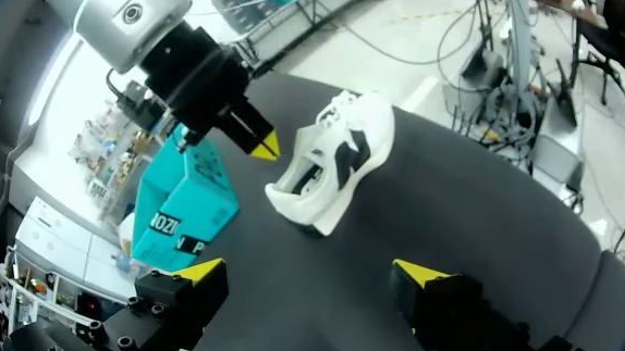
### If a cursor moved straight across the picture from right to left, would it pass the shoe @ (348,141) before the teal shoebox?
yes

### If you cropped inward from the right edge of this photo, which would be cut off first, the teal shoebox or the shoe?
the shoe

